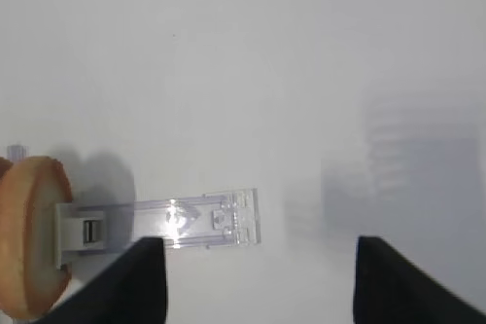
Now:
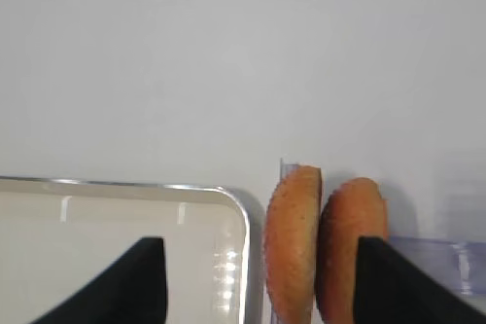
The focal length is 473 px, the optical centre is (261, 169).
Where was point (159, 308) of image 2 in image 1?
on the gripper
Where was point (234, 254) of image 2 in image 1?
out of view
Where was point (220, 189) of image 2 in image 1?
out of view
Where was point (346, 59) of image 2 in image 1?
[53, 32]
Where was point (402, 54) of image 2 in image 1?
[106, 22]
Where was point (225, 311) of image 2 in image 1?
out of view
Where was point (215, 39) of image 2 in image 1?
out of view
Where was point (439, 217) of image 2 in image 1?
[153, 179]
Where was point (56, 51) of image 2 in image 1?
out of view
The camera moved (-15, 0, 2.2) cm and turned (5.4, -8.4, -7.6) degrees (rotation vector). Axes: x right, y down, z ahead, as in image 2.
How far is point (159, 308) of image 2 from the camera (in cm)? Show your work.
Same point in image 1: it moves with the camera, so can't triangulate
Estimated depth ≈ 11.3 cm
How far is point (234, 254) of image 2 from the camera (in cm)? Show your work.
Same point in image 1: out of view, so can't triangulate
Estimated depth ≈ 34.8 cm
